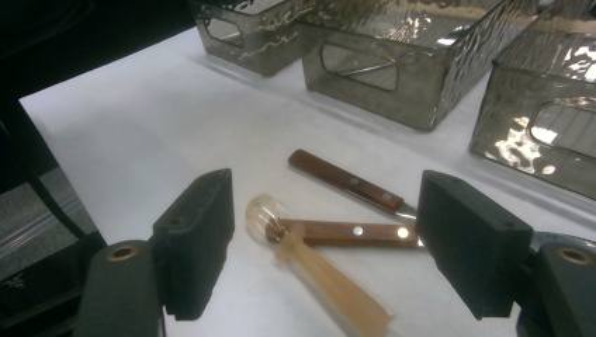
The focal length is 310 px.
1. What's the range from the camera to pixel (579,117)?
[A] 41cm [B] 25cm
B
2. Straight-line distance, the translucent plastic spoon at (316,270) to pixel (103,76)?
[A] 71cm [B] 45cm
B
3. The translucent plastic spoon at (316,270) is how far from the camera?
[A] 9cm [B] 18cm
B
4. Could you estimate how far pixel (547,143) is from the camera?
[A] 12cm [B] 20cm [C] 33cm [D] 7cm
B
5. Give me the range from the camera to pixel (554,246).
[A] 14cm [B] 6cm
B
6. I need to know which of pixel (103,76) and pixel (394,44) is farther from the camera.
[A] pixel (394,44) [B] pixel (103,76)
B
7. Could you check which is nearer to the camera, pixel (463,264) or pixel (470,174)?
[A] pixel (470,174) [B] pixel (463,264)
B
